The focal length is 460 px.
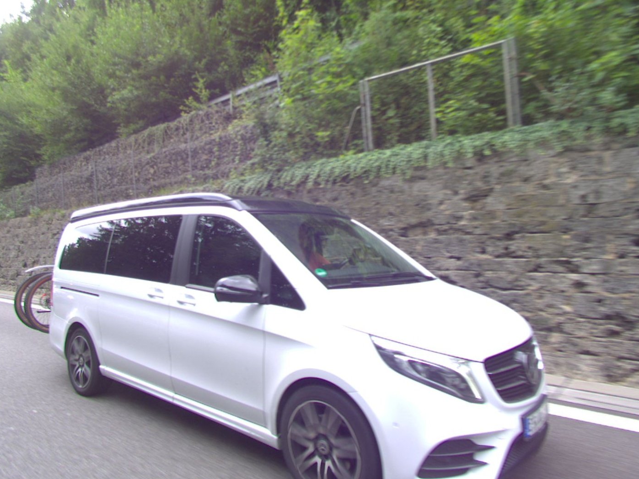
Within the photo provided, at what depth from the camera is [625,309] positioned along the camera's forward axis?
16.0 ft

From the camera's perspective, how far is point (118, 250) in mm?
4085

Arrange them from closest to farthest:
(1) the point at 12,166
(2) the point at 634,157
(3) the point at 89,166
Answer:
(2) the point at 634,157 < (3) the point at 89,166 < (1) the point at 12,166

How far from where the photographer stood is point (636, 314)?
15.6ft

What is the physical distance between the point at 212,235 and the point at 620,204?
4.74 meters

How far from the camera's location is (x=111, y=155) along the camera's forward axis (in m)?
16.5

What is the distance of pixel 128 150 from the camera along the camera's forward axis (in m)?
15.5

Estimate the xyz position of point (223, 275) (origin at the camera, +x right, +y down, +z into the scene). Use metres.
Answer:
(-0.83, 0.30, 3.88)

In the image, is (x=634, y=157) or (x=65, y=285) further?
(x=634, y=157)

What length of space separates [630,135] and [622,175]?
1.46ft

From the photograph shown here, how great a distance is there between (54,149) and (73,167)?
3.56 m

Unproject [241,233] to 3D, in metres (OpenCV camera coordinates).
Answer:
(-0.94, -0.07, 5.40)

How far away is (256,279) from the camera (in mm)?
3971

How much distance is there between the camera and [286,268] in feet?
16.0

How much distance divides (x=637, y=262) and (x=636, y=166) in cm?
104

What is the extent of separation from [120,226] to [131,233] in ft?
1.14

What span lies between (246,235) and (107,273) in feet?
5.65

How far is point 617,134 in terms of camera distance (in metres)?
5.38

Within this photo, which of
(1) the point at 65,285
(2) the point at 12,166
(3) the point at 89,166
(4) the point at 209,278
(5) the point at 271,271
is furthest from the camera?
(2) the point at 12,166

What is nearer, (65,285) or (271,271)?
(271,271)

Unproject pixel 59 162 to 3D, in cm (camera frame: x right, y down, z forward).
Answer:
(-1129, -322, 1923)

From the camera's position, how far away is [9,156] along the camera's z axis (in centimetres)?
2465

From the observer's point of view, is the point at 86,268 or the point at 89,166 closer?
the point at 86,268
